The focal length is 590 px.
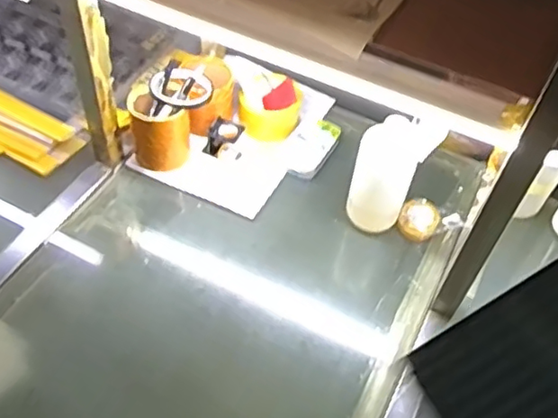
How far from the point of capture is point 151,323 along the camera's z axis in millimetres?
709

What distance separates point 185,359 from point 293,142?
36.8 cm

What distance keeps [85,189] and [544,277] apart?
2.031 feet

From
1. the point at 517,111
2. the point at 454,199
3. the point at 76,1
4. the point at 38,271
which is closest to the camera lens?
the point at 517,111

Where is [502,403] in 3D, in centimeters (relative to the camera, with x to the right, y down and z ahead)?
(15.8, 13.7, 42.0)

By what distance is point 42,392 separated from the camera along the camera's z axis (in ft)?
2.180

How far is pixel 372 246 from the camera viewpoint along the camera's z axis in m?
0.814

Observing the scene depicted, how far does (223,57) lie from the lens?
3.445 feet

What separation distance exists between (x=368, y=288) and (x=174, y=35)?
605mm

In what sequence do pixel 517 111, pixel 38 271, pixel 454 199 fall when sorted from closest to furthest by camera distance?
pixel 517 111, pixel 38 271, pixel 454 199

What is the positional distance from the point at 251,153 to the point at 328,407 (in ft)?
1.298

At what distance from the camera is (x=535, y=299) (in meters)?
0.439

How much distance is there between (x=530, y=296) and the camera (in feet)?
1.441

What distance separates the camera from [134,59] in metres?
1.005

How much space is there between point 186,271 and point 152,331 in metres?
0.089

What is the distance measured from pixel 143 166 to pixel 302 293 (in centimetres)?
30.8

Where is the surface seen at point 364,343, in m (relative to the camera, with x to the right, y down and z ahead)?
(0.102, 0.161, 0.711)

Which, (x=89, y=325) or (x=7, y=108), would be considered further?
(x=7, y=108)

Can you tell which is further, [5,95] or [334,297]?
[5,95]

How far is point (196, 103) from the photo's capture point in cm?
81.1

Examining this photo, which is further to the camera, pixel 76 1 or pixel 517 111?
pixel 76 1

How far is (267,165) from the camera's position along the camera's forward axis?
88.4cm

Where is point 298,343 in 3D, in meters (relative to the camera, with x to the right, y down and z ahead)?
(0.023, 0.160, 0.704)
